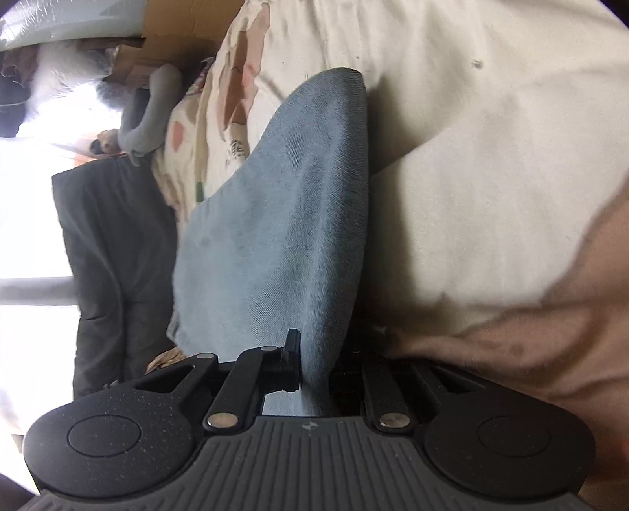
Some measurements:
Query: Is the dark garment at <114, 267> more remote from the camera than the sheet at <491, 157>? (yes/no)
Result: Yes
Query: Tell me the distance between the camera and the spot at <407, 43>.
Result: About 4.3 inches.
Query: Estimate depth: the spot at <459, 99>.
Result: Around 3.6 inches.
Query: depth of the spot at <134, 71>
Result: I'd estimate 23.3 inches.
